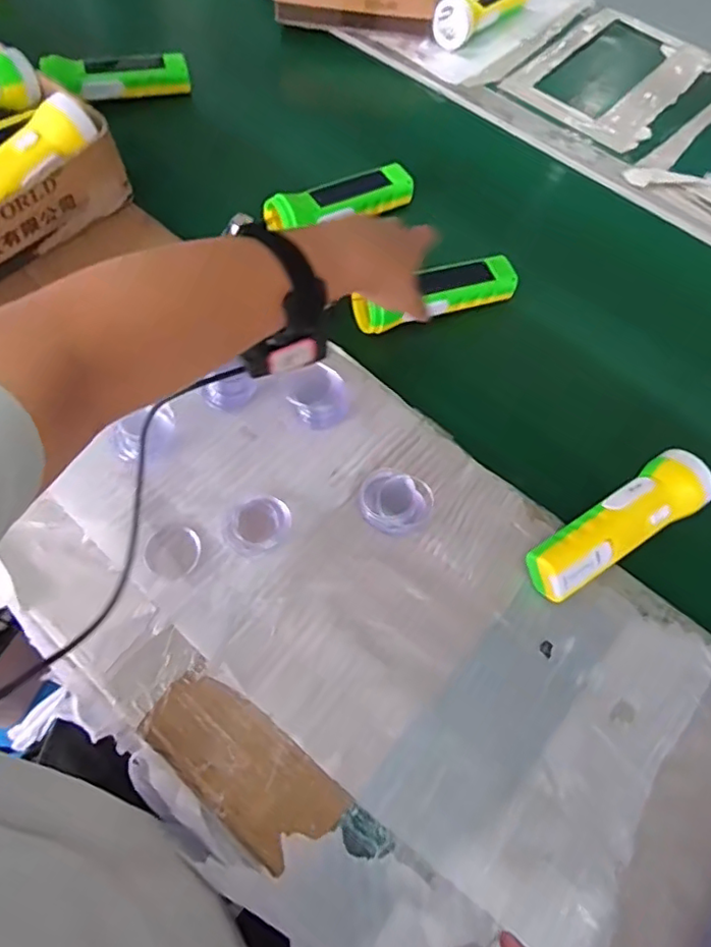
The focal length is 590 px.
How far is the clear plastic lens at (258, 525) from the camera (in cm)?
48.4
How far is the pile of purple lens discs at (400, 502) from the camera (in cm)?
48.6
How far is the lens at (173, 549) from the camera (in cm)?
47.4
